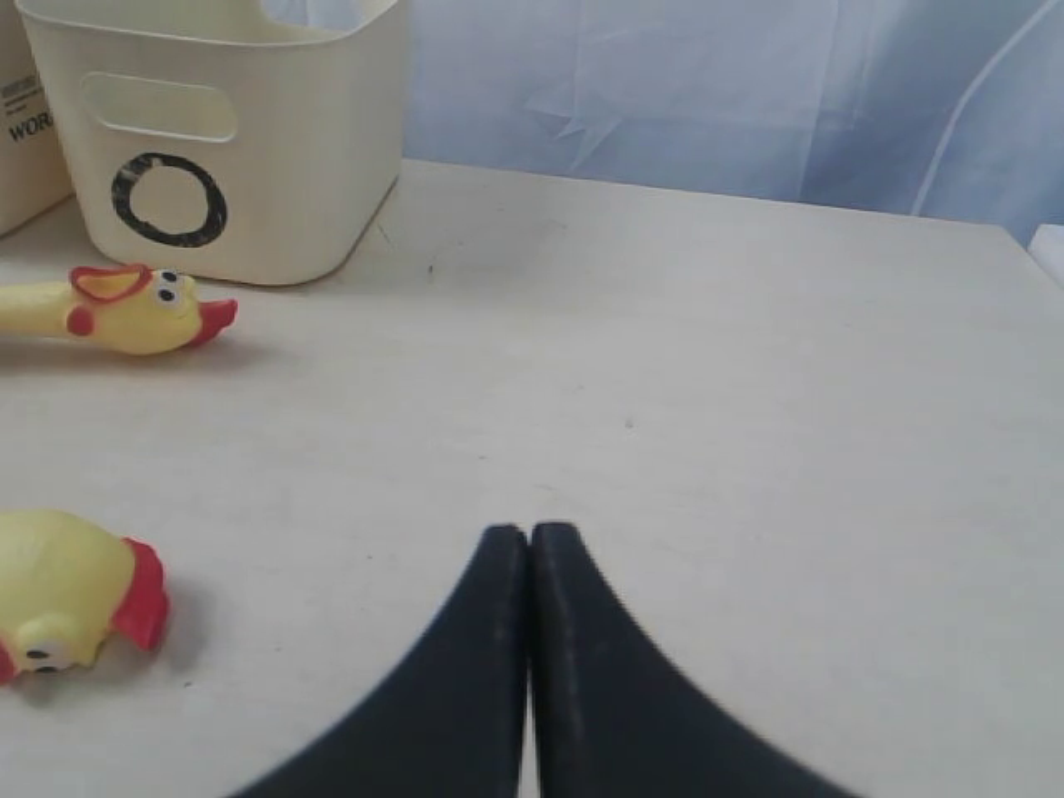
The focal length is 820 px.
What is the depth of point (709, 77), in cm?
73.4
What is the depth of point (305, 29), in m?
0.62
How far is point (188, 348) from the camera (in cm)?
43.7
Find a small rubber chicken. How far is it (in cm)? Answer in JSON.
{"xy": [135, 308], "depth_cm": 39.5}
